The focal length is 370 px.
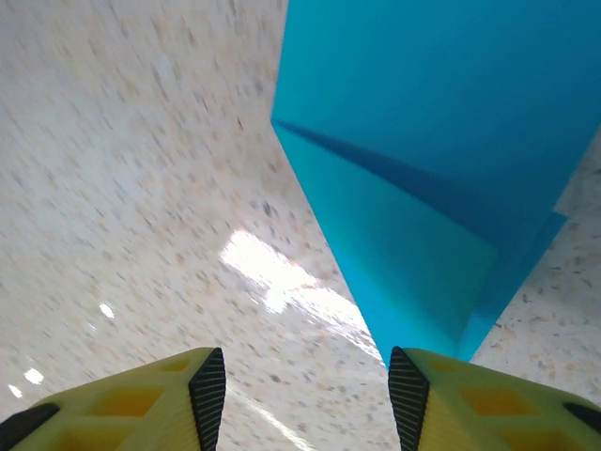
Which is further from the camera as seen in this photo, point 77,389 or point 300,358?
point 300,358

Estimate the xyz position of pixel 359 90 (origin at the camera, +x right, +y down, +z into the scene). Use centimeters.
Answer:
(1.9, -4.6, 12.2)

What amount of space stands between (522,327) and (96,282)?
0.642 feet

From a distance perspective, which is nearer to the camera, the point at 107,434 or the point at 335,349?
the point at 107,434

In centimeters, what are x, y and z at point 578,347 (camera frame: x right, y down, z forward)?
(8.5, 3.6, 11.2)

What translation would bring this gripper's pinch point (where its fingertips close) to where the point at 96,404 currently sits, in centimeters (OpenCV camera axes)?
(-3.8, -0.4, -2.9)

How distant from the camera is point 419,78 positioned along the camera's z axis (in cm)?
11.4

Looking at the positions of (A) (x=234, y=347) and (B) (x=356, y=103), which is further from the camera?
(A) (x=234, y=347)

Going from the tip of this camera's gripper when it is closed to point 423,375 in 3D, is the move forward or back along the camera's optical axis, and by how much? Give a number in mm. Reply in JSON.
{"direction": "back", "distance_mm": 21}

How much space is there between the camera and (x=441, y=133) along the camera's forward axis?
0.378 ft

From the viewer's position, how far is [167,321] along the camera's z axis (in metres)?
0.18

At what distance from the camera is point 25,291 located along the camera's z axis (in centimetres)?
22.1

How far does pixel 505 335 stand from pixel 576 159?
5.8cm

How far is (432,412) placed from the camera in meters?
0.07

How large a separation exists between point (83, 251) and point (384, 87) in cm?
17.0

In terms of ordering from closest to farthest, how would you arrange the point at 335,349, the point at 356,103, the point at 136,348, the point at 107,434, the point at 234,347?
the point at 107,434 → the point at 356,103 → the point at 335,349 → the point at 234,347 → the point at 136,348

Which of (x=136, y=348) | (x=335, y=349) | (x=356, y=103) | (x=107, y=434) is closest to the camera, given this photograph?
(x=107, y=434)

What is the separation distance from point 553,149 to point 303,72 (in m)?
0.08

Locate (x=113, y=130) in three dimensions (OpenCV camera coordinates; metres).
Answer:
(-0.087, -0.046, 0.168)

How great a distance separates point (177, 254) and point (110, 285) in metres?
0.05

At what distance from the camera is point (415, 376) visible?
0.07 meters

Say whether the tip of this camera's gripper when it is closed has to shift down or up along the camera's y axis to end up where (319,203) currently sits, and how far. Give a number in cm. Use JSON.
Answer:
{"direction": "up", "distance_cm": 4.4}

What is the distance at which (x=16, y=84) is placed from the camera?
18.7 centimetres

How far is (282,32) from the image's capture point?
0.421 ft

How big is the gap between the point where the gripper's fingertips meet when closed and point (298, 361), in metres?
0.06

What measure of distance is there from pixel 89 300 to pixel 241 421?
10.5 centimetres

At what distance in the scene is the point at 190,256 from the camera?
16.5 cm
